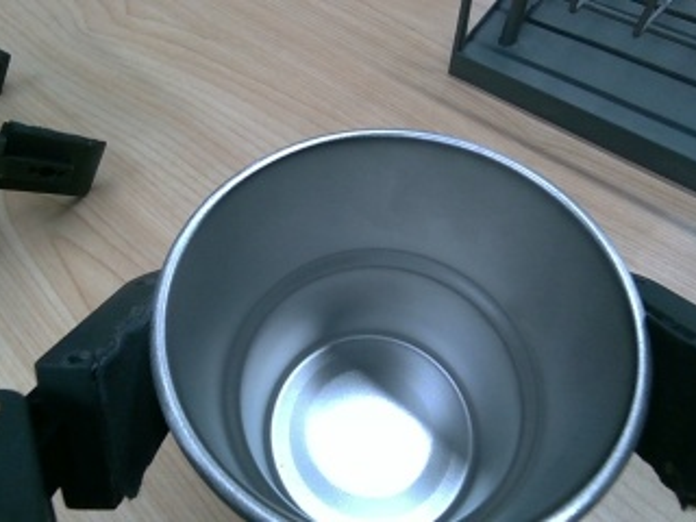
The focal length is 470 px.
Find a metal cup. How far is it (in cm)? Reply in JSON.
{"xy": [399, 355], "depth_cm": 12.9}
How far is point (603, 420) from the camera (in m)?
0.063
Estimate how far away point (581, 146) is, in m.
0.215
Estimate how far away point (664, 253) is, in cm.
18.2
